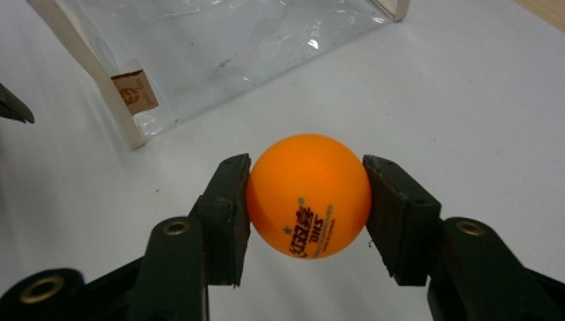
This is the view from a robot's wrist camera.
Of the two, pixel <273, 12> and pixel <448, 163>, the farther is pixel <273, 12>.
In the real scene, pixel <514, 35> and pixel <273, 12> are separated by 8.3 in, point to point.
Weighing pixel <77, 199> against pixel <139, 29> for camera distance, the nearer is pixel <77, 199>.
The distance from the camera to pixel <514, 35> is 10.0 in.
The camera is separated from pixel <126, 216> by 7.1 in.
The z-distance from the camera to pixel <131, 52> is 9.7 in.
A string stretched from pixel <448, 163> to pixel <131, 52> would measure 10.2 in.
